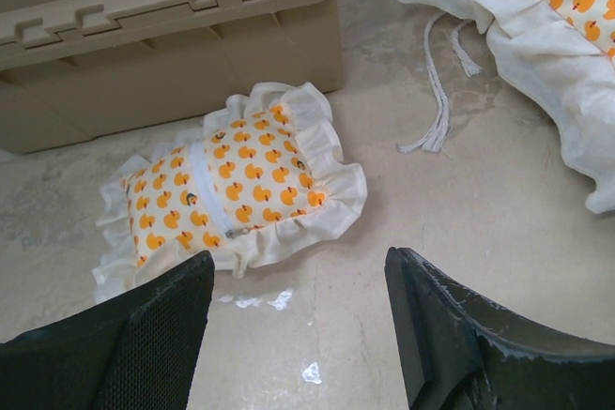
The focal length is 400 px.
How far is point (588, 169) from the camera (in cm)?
33.9
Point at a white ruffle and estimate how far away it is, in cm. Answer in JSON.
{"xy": [259, 248], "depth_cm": 35.1}
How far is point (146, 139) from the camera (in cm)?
47.2
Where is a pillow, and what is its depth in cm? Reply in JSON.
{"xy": [246, 191], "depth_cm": 36.1}
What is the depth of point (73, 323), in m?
0.08
